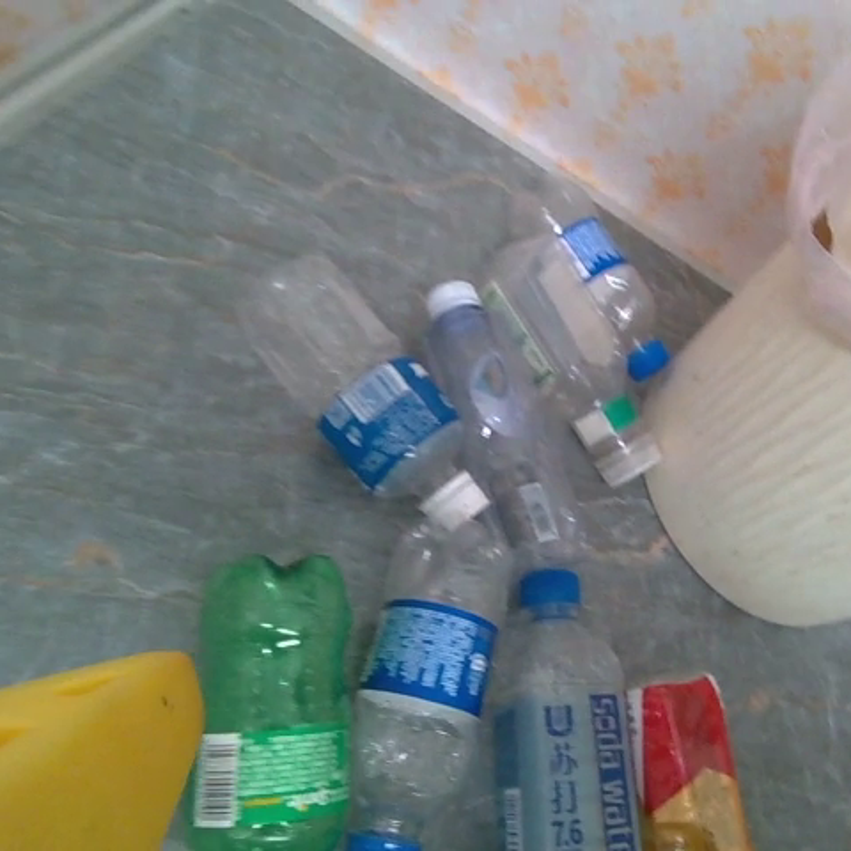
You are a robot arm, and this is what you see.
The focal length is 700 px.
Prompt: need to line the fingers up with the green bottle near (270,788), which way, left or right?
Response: Pretty sure it's left.

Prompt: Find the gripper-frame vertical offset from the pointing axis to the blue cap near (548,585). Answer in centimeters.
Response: The TCP, moving up or down in the gripper frame to center on the blue cap near (548,585), needs to go 15.9 cm down.

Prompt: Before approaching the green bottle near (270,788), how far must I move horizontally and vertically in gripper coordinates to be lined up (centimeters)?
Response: Move the gripper 9.6 cm to the left and 15.6 cm down.

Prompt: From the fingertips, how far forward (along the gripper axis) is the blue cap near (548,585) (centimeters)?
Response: Around 22.0 cm to go.

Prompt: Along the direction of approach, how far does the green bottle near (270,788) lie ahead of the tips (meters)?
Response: About 0.099 m.

